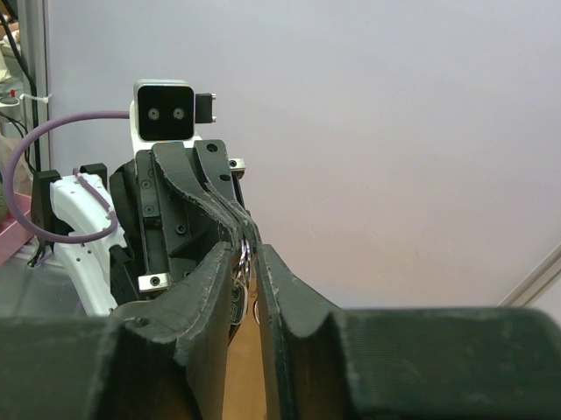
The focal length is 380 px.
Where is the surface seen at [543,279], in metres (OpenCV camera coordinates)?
(0.553, 0.147, 0.838)

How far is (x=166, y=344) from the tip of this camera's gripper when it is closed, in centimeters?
10.5

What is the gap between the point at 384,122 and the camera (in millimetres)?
639

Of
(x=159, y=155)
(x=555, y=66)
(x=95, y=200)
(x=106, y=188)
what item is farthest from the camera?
(x=555, y=66)

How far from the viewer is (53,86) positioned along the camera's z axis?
0.56m

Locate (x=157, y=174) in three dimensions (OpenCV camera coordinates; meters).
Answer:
(-0.079, -0.023, 0.236)

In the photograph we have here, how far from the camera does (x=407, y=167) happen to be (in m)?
0.69

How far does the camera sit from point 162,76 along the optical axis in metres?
0.57

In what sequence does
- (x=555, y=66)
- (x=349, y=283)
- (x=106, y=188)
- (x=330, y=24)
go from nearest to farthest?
(x=106, y=188), (x=330, y=24), (x=555, y=66), (x=349, y=283)

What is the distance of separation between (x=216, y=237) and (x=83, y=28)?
0.51m

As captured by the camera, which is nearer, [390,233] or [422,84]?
[422,84]

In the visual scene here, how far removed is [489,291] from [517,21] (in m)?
0.56

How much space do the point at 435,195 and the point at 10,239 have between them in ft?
2.62

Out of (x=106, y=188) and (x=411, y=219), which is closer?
(x=106, y=188)

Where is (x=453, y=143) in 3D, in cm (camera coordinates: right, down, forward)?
(29.5, -11.4, 66.9)

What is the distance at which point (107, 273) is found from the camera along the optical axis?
1.443 ft

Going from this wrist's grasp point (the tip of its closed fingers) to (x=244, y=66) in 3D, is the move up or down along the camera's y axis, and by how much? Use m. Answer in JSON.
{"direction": "up", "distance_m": 0.239}

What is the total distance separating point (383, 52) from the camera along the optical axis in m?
0.58

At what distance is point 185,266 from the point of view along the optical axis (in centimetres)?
21.8

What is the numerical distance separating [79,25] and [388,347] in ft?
2.10

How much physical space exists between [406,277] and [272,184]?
0.38m

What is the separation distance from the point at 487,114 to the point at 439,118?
7.7 cm

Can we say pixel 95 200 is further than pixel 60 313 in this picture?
No

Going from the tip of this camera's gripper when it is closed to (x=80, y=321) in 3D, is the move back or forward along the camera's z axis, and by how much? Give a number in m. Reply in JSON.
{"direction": "back", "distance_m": 0.115}

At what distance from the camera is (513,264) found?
0.83 meters

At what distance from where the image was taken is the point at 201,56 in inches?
22.08

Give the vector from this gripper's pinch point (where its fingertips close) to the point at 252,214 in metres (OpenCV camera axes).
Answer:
(-0.036, -0.008, 0.581)
